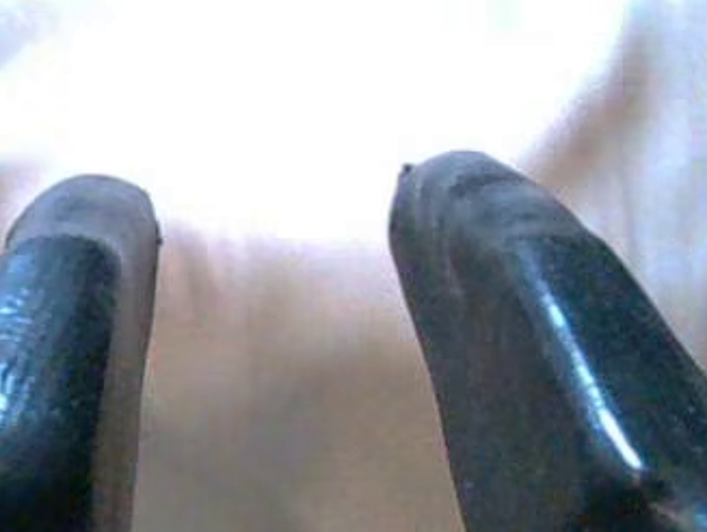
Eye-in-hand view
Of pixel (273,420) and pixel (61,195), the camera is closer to pixel (61,195).
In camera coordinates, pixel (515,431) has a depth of 2.7 inches.
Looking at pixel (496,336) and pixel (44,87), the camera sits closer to pixel (496,336).
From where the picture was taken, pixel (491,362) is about 2.9 inches away.
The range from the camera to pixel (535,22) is 8.9 inches.
